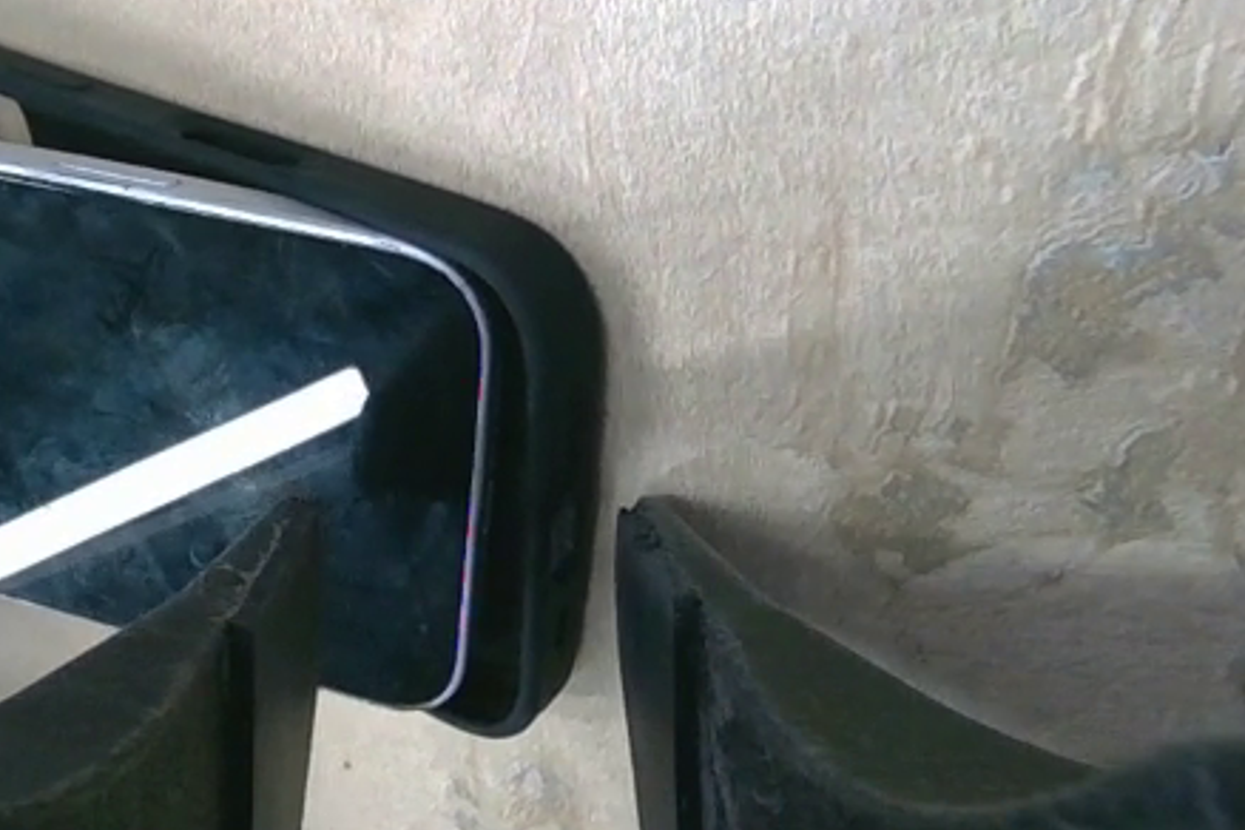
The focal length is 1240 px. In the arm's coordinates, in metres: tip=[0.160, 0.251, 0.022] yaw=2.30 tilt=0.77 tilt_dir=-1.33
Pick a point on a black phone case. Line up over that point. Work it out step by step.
Black phone case: pixel (538, 351)
Where the gripper would land: (470, 523)
Error right in the picture ~ 0.006 m
Error up in the picture ~ 0.024 m
Picture right, in the arm's axes = (cos(yaw), sin(yaw)) = (cos(2.30), sin(2.30)) = (-0.666, 0.746)
Picture up, in the arm's axes = (-sin(yaw), cos(yaw)) = (-0.746, -0.666)
Move = error right * picture right + error up * picture up = 0.006 * (-0.666, 0.746) + 0.024 * (-0.746, -0.666) = (-0.022, -0.012) m
Target = tip + move = (0.160, 0.251) + (-0.022, -0.012) = (0.138, 0.239) m
Length of the move = sqrt((-0.022)**2 + (-0.012)**2) = 0.025 m
Lined up to begin with (within 0.02 m)? 0.025 >= 0.02, so no
